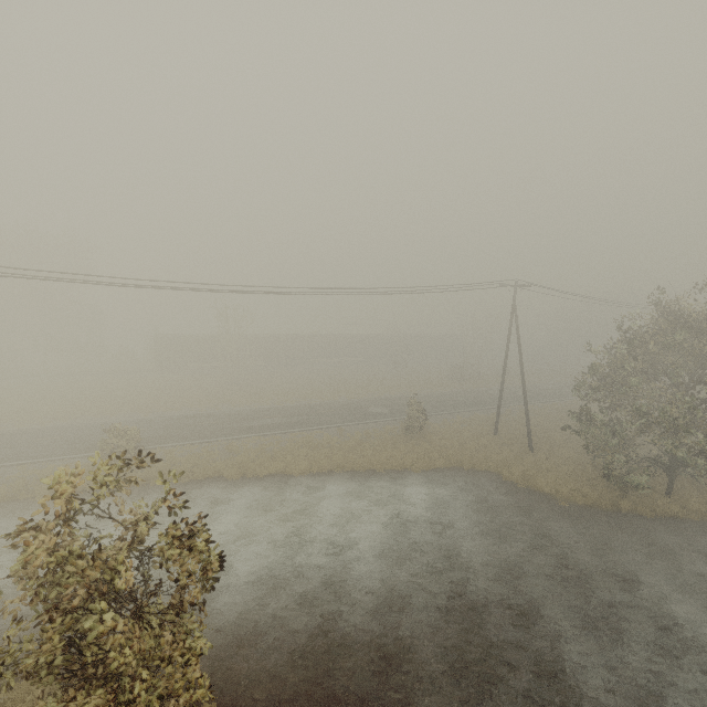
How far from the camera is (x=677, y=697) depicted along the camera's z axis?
9539 millimetres

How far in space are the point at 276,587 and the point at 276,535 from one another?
3.14 m

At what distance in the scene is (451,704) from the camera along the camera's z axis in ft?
30.1

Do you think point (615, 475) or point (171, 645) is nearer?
point (171, 645)

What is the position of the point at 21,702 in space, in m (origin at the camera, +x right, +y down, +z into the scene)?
(-8.17, 8.58, 8.70)

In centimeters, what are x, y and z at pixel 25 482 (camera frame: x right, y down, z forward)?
(-1773, 697, 1914)

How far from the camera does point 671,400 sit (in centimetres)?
1738

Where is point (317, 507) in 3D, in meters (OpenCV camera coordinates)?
(-1.85, 7.94, 18.22)

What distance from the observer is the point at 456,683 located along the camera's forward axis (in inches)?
382

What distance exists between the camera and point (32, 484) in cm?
1877

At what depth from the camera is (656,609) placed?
12.4 meters

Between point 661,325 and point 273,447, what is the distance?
23.8m

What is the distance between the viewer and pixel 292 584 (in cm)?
1301

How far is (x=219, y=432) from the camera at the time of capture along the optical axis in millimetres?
26766

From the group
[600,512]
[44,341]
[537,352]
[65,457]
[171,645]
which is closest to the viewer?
[171,645]

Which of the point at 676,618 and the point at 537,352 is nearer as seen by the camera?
the point at 676,618

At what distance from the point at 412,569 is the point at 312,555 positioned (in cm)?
411

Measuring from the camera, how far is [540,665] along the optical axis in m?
10.3

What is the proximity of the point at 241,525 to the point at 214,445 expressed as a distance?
30.5ft

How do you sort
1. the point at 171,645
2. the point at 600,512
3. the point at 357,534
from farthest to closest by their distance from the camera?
the point at 600,512, the point at 357,534, the point at 171,645

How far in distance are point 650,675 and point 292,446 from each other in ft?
61.3

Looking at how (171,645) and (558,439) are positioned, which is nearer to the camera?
(171,645)
